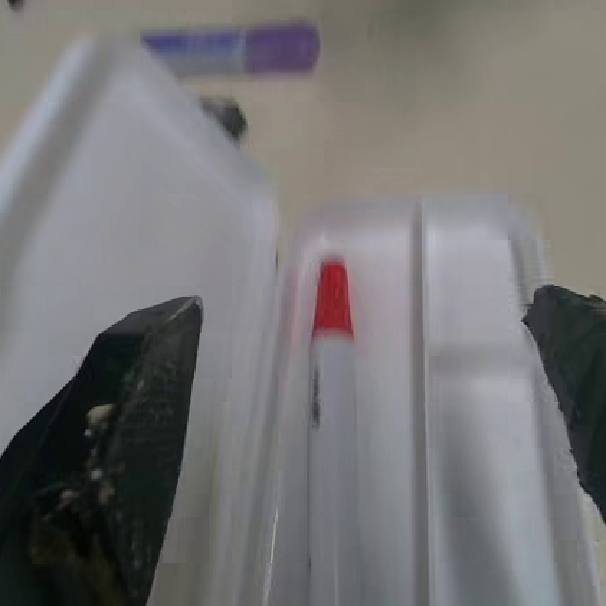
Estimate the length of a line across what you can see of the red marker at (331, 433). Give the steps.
Physical span ~ 1.4 cm
Endpoints: (310, 433), (356, 433)
Span in the image = 356 - 310 = 46 px
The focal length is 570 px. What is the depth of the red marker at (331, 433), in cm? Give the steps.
Distance from the camera = focal length * physical span / span in the image = 570 * 1.4 / 46 = 17.3 cm
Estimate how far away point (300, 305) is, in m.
0.202
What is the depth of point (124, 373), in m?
0.071
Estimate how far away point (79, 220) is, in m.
0.135
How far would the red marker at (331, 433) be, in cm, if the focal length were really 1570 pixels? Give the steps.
Distance from the camera = focal length * physical span / span in the image = 1570 * 1.4 / 46 = 47.8 cm
